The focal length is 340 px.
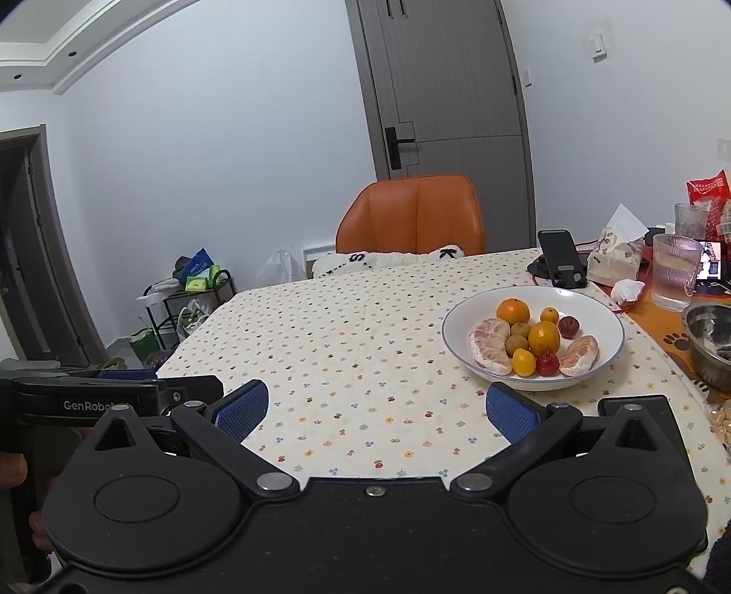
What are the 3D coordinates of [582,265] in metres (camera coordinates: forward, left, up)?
(0.519, -0.363, 0.063)

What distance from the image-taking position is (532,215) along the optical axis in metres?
1.810

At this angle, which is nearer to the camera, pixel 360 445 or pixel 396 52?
pixel 360 445

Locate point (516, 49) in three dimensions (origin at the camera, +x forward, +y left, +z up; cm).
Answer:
(138.7, -77.5, 139.9)

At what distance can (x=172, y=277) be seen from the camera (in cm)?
196.8

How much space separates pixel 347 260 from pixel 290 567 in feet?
3.232

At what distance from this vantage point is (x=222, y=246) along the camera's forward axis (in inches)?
77.55

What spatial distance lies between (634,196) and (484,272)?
0.776m

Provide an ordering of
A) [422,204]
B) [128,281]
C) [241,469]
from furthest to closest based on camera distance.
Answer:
[128,281]
[422,204]
[241,469]

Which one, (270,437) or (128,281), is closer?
(270,437)

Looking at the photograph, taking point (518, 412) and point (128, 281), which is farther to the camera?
point (128, 281)

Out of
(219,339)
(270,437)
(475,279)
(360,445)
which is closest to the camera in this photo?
(360,445)

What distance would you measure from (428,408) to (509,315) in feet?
0.511

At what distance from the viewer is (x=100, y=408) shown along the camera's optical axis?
0.116 metres

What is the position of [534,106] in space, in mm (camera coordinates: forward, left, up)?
(1442, -835, 1026)

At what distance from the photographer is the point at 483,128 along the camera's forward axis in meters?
1.643

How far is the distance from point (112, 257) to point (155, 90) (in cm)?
126.9

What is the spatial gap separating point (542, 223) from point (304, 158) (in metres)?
1.386

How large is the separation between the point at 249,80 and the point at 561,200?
1.822 m

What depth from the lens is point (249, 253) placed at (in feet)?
6.520

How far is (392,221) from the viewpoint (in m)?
1.037

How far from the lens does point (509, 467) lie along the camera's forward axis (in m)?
0.060

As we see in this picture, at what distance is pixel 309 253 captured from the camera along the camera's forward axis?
1954 mm
